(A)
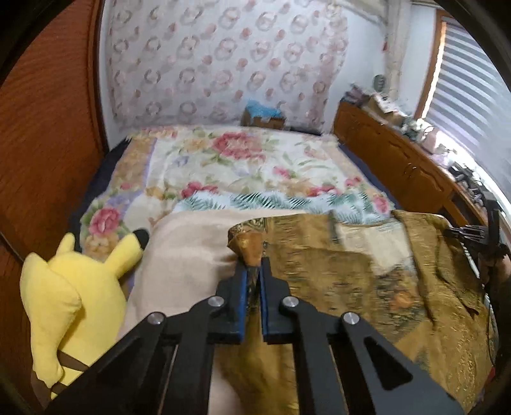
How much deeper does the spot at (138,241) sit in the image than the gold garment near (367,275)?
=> roughly 0.203 m
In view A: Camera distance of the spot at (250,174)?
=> roughly 0.815 m
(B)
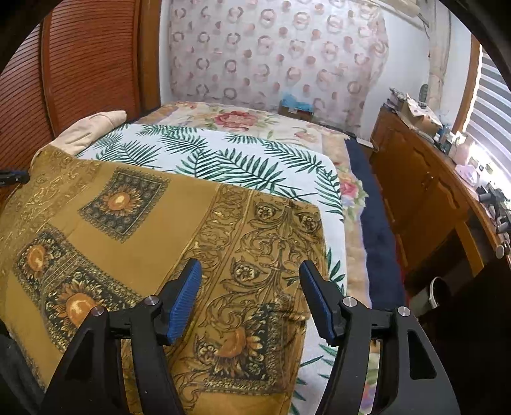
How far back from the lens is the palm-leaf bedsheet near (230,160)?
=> roughly 0.294 m
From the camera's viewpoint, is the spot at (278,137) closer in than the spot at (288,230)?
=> no
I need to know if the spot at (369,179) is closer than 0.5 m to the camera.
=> no
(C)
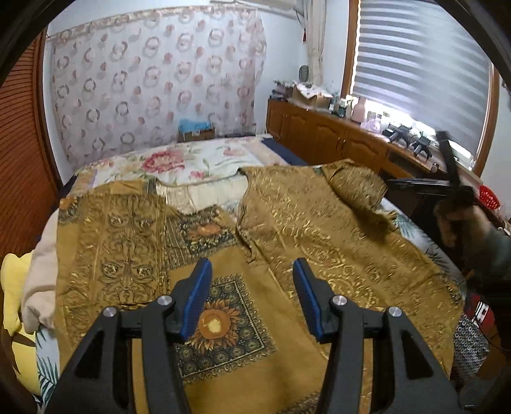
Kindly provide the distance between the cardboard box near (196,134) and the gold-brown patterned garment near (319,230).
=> roughly 1.730 m
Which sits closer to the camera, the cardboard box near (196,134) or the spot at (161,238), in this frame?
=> the spot at (161,238)
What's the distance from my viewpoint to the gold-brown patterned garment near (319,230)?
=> roughly 0.268 m
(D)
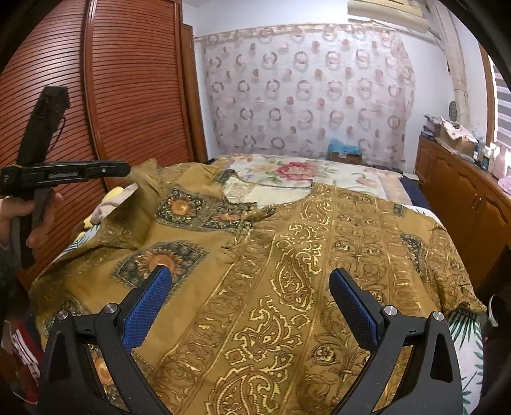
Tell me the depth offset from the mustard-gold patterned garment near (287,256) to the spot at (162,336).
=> roughly -0.078 m
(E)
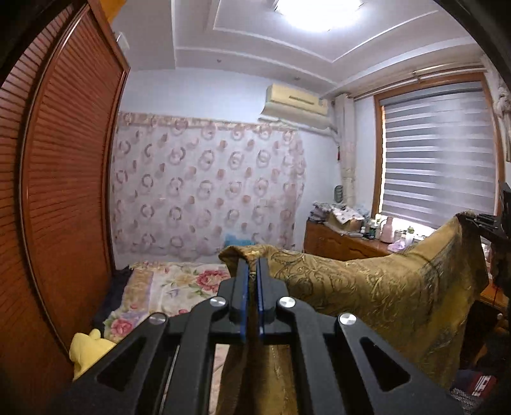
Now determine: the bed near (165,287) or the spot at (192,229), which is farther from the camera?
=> the spot at (192,229)
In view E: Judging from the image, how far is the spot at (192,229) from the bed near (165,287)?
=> roughly 1.033 m
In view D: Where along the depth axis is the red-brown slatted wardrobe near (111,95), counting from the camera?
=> roughly 0.646 m
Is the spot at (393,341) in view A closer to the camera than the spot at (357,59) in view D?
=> yes
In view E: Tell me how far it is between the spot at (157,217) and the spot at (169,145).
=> roughly 0.767 m
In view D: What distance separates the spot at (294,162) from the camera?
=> roughly 1.317 m
